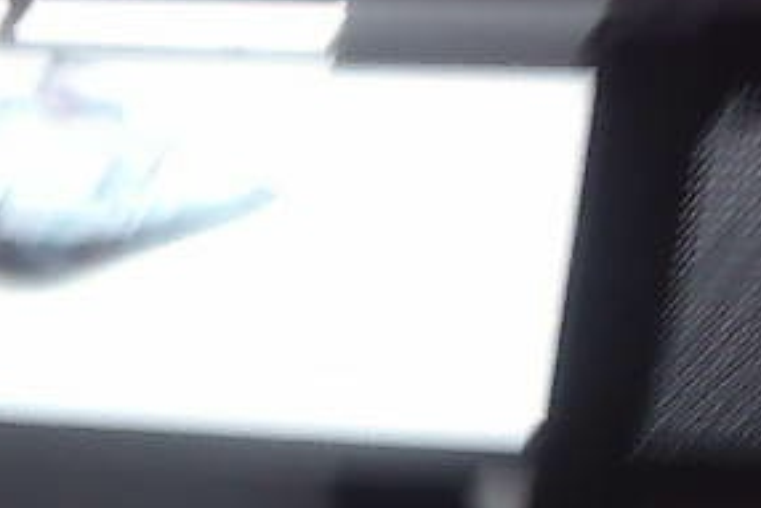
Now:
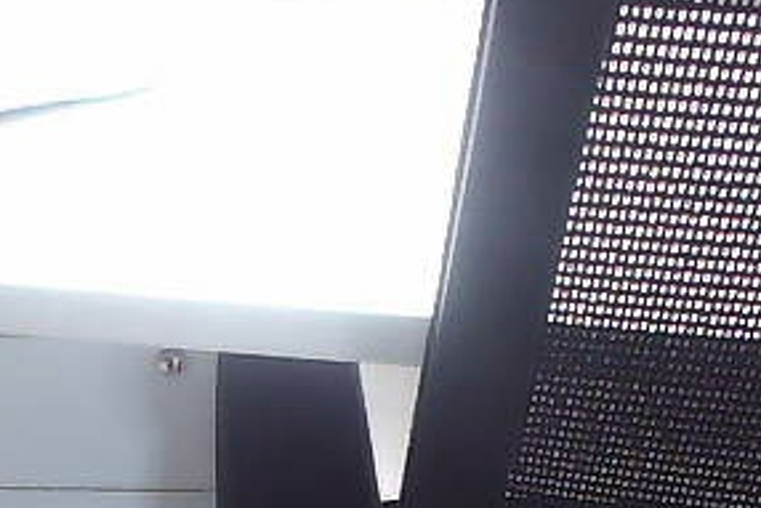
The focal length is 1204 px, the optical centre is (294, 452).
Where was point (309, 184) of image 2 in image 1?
[415, 295]
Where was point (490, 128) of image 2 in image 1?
[580, 315]
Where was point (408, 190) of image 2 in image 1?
[508, 298]
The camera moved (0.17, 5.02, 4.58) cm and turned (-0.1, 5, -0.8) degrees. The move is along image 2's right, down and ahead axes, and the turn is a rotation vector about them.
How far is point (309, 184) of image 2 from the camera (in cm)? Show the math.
In image 1: (415, 295)
Lens distortion: small
Without the rotation = (415, 295) rotated by (0.1, -5, 0.8) degrees = (312, 295)
Parallax in y = 295 - 184 = 111 px
Pixels from centre = 295 - 452 = -157 px
Depth = (focal length * move down - pixels from centre * move ahead) / parallax = (1204 * 5.02 - (-157) * 4.58) / 111 = (6044.08 - (-719.06)) / 111 = 6763.14 / 111 = 60.9 cm
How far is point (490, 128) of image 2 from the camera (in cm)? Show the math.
In image 1: (580, 315)
Lens distortion: small
Without the rotation = (580, 315) rotated by (0.1, -5, 0.8) degrees = (473, 318)
Parallax in y = 318 - 128 = 190 px
Pixels from centre = 318 - 452 = -134 px
Depth = (focal length * move down - pixels from centre * move ahead) / parallax = (1204 * 5.02 - (-134) * 4.58) / 190 = (6044.08 - (-613.72)) / 190 = 6657.8 / 190 = 35.0 cm
